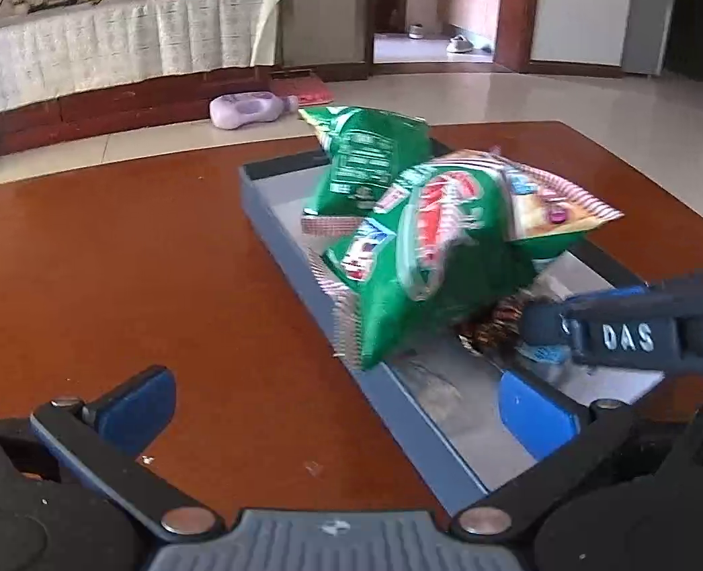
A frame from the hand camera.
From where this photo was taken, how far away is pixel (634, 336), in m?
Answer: 0.146 metres.
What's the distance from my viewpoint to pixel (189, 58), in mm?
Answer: 1654 millimetres.
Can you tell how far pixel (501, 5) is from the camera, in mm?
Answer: 2529 millimetres.
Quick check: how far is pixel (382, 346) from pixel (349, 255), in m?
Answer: 0.062 metres.
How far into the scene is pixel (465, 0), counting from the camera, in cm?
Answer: 307.9 centimetres.
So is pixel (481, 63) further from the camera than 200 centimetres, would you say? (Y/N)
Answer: Y.
